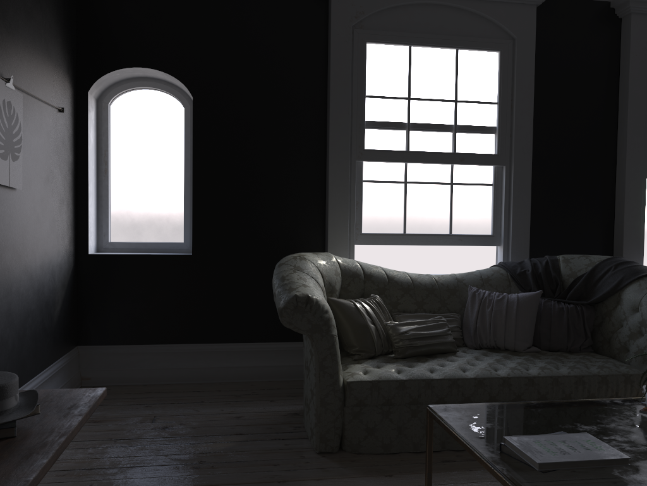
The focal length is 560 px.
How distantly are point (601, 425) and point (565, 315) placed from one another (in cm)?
206

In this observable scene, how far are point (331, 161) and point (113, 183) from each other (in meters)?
1.93

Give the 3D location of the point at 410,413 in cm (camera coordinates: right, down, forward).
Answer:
(52, 95, 334)

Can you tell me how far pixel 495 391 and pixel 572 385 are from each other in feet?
1.65

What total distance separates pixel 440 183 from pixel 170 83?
2.53 meters

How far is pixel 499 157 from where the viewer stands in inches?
196

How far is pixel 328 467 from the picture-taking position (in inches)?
121

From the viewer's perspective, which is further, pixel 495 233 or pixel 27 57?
pixel 495 233

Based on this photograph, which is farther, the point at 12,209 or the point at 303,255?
the point at 303,255

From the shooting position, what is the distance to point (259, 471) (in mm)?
3015

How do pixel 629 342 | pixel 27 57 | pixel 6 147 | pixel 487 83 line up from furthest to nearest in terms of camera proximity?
1. pixel 487 83
2. pixel 629 342
3. pixel 27 57
4. pixel 6 147

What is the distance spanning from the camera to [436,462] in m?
3.16

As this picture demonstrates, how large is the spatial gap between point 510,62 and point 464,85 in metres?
0.47

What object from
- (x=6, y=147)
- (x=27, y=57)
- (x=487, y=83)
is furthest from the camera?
(x=487, y=83)

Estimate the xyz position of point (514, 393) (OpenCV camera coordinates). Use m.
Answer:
(1.17, 0.85, 3.43)

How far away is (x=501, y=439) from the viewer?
1991 mm

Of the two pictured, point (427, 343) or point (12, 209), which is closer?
point (12, 209)

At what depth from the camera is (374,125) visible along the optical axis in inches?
190

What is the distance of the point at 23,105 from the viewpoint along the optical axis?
339cm

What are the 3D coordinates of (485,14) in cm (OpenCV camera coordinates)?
(141, -209, 488)

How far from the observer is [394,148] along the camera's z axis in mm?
4864

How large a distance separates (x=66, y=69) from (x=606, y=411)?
4200mm
